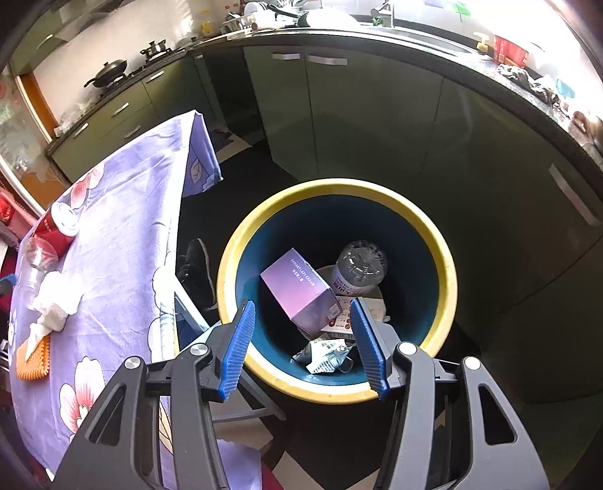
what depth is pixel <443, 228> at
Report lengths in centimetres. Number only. 50.6
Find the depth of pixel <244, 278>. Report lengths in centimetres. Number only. 24.6
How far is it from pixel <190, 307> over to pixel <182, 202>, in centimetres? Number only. 109.0
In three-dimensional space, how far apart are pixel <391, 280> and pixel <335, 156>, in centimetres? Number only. 55.1
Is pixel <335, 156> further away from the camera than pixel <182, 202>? No.
